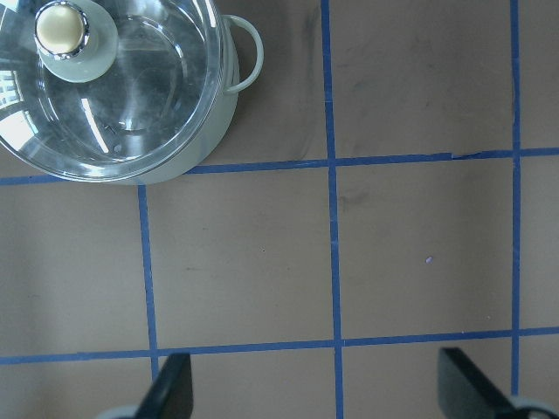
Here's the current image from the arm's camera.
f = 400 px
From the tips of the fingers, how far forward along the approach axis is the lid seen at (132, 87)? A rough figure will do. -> Still 31 centimetres.
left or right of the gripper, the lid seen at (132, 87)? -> Left for the lid seen at (132, 87).
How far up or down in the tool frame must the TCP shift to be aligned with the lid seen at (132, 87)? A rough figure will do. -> The gripper should go 17 centimetres up.
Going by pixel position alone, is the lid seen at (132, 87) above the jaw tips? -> Yes.
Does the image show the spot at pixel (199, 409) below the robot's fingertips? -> Yes.
